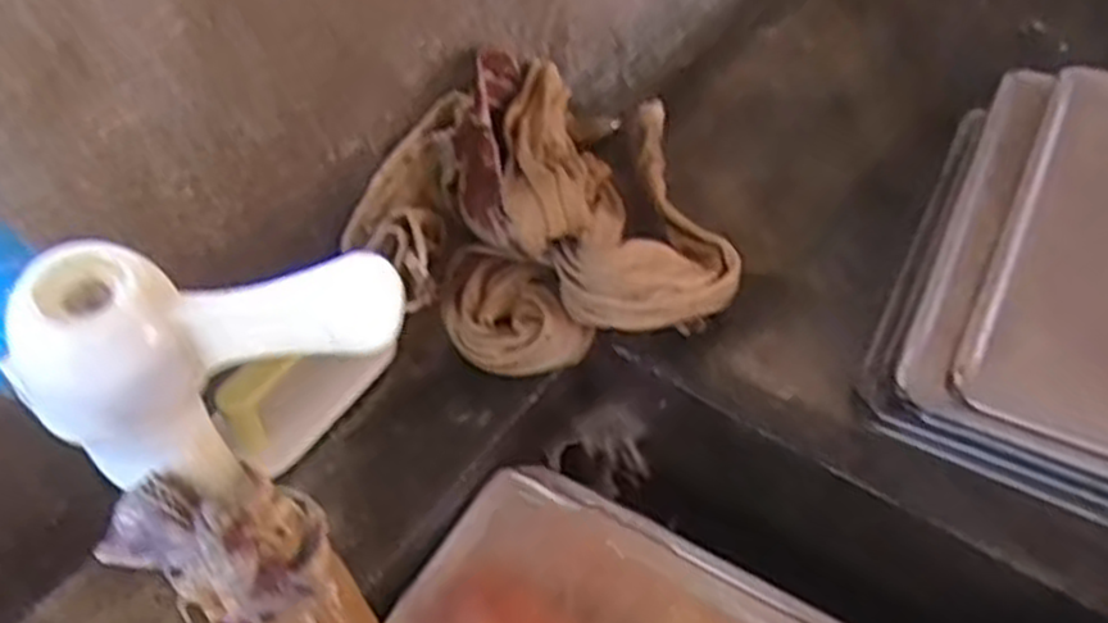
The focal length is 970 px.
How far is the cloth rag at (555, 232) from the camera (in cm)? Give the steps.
Edges: (437, 102), (700, 329)
Actual size ~ 23.3 cm
Size in the image = sqrt((700 - 437)**2 + (329 - 102)**2) = 347 px
Distance from the camera = focal length * actual size / size in the image = 970 * 23.3 / 347 = 65.1 cm
